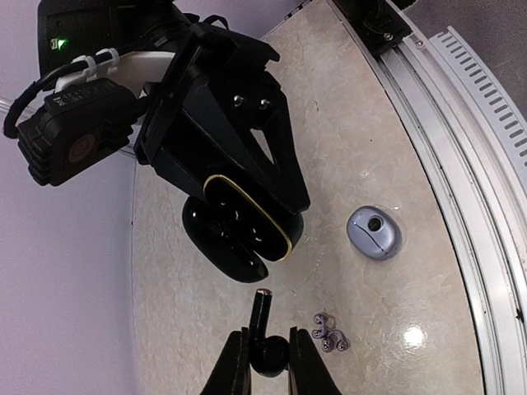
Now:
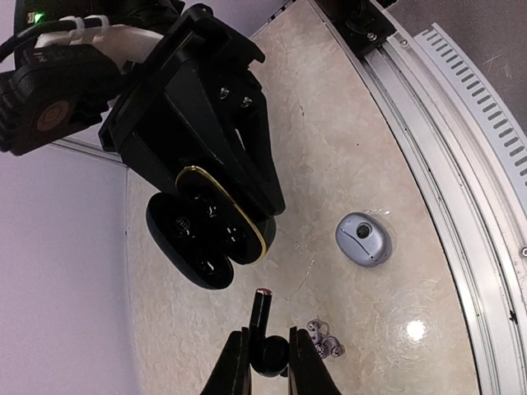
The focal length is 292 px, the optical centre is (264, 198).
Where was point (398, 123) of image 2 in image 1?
[412, 121]
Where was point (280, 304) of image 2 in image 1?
[287, 297]
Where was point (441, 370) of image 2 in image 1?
[447, 367]
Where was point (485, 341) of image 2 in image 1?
[491, 339]
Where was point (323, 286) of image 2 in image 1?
[331, 279]
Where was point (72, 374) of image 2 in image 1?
[70, 362]
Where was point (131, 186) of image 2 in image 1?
[139, 176]
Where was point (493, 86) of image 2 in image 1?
[505, 89]
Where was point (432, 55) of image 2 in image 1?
[447, 57]
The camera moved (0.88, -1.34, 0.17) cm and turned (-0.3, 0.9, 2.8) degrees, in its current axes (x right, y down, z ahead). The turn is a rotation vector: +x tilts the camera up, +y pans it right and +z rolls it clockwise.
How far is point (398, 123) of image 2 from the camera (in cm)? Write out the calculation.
In image 1: (412, 121)
Lens distortion: too large to triangulate
Depth ≈ 30.0 cm
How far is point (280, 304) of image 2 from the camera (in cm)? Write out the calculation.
In image 1: (287, 297)
Lens distortion: too large to triangulate
Depth ≈ 36.0 cm
